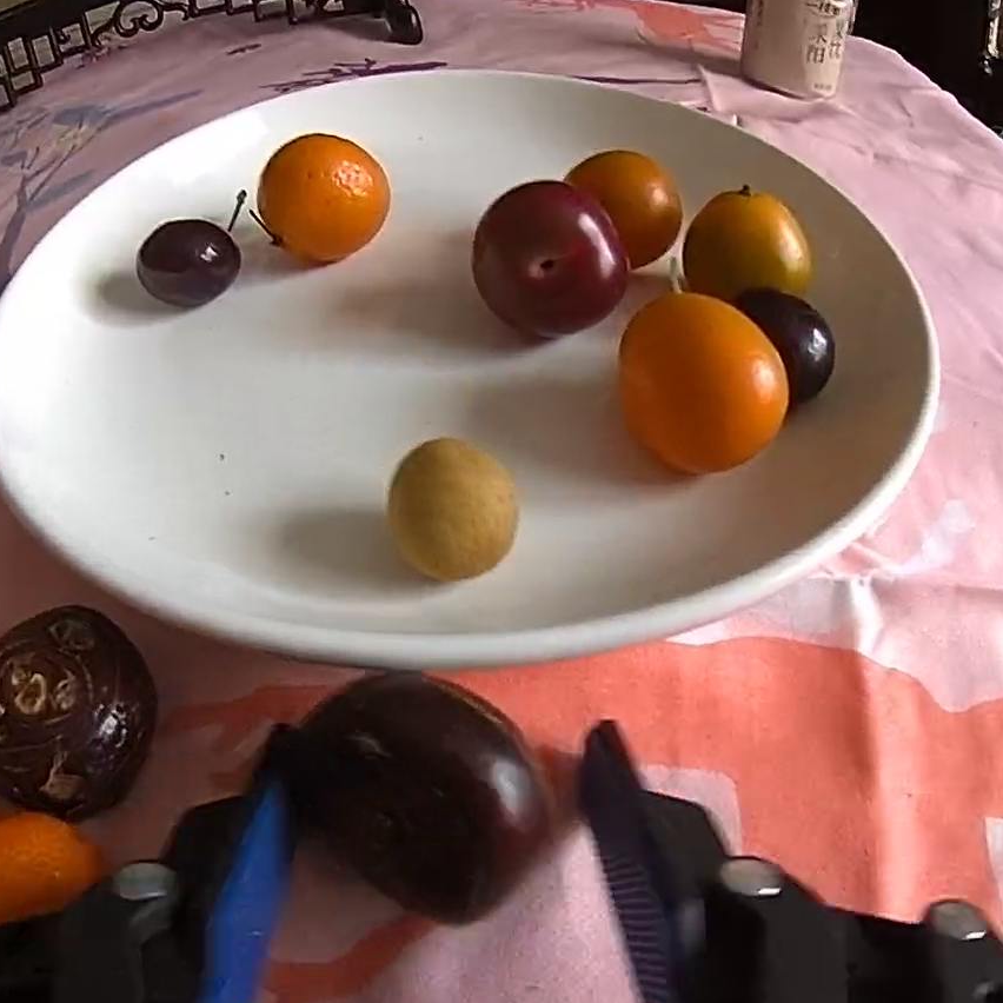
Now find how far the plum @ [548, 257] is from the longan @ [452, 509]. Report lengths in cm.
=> 7.2 cm.
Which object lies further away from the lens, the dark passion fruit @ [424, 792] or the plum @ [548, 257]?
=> The plum.
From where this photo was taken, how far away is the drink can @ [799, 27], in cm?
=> 30.0 cm.
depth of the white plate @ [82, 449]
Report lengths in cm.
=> 15.4 cm.
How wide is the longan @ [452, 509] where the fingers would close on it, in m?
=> 0.024 m.
